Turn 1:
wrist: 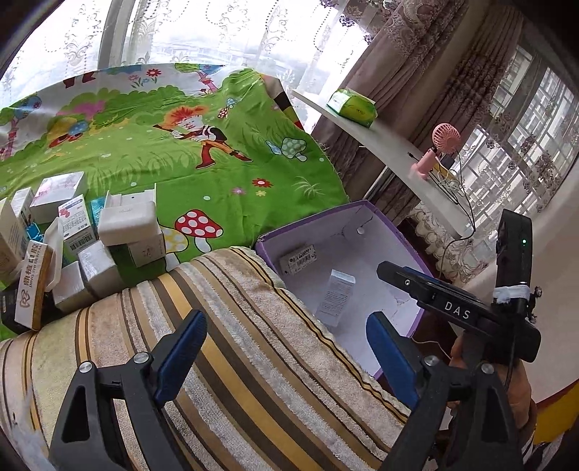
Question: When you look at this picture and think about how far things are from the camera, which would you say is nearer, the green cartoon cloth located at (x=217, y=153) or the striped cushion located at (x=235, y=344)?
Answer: The striped cushion is closer to the camera.

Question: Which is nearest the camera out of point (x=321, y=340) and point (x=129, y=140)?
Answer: The nearer one is point (x=321, y=340).

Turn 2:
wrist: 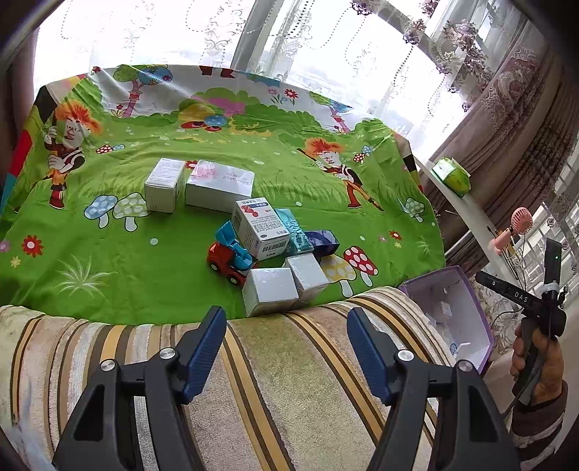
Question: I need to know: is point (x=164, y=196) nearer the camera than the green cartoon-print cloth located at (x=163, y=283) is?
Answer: No.

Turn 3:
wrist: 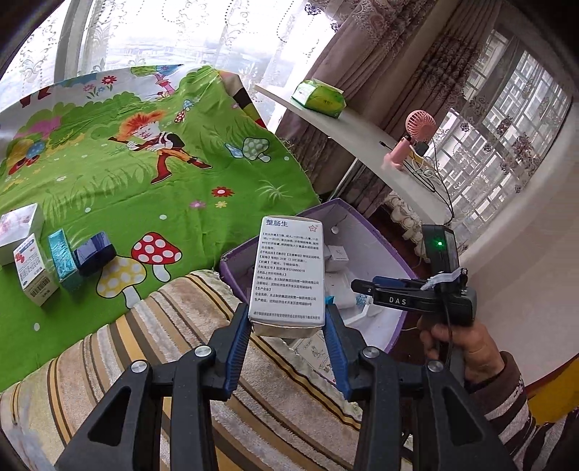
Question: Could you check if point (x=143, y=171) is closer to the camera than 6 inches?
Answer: No.

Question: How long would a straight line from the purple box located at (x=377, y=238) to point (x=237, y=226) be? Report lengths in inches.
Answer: About 11.4 inches.

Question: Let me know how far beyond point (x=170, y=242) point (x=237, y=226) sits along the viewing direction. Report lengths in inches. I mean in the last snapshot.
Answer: About 2.0 inches further away.

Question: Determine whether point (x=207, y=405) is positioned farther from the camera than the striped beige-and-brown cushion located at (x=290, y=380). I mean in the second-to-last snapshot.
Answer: No.

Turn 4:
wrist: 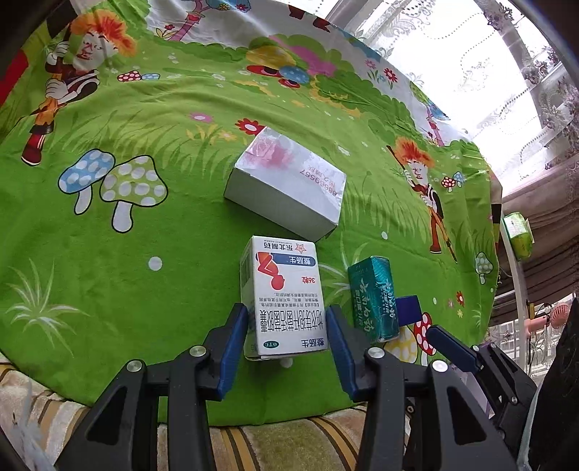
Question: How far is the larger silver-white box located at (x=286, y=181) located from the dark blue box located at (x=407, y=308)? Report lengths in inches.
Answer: It comes to 6.2 inches.

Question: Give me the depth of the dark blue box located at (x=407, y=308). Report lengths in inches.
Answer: Maybe 7.2 inches.

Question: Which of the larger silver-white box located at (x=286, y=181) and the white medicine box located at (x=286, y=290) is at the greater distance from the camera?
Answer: That would be the larger silver-white box.

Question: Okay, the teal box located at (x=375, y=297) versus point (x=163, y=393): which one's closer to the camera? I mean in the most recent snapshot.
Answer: That's point (x=163, y=393).

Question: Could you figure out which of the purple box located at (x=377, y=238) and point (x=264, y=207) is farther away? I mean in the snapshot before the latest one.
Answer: The purple box located at (x=377, y=238), by depth.

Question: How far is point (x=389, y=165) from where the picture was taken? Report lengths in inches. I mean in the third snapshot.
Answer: 20.3 inches.

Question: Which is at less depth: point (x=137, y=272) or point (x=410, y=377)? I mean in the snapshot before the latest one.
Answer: Point (x=410, y=377), by the look of it.

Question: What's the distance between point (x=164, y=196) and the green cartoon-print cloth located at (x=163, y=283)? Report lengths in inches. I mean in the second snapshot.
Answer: I'd say 4.2 inches.

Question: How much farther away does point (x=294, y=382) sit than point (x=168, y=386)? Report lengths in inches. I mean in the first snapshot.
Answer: Approximately 2.5 inches.

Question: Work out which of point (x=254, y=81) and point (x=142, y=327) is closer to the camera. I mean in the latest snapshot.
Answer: Point (x=142, y=327).

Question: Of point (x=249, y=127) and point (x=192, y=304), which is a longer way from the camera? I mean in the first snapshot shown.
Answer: Probably point (x=249, y=127).

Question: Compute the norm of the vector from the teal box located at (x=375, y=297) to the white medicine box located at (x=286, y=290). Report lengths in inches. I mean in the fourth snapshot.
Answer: I get 3.4 inches.

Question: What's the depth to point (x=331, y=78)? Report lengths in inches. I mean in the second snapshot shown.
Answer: Approximately 22.4 inches.

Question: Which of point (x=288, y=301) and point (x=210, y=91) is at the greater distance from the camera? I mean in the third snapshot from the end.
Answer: I'd go with point (x=210, y=91).

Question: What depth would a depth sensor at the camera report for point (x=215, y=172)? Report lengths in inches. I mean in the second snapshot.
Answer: 11.2 inches.

